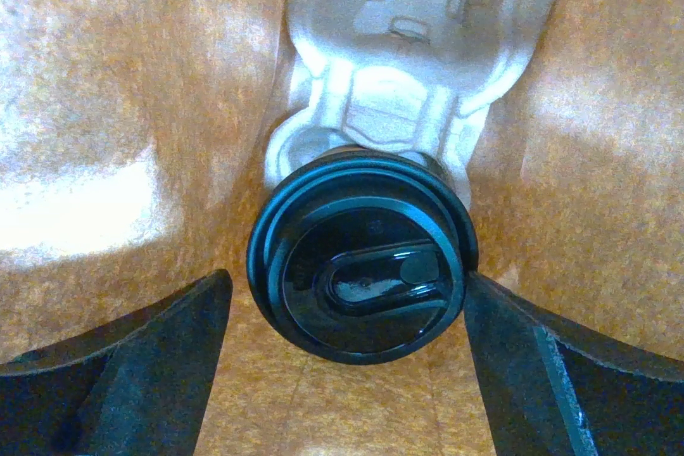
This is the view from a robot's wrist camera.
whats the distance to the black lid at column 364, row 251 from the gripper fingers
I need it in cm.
1.7

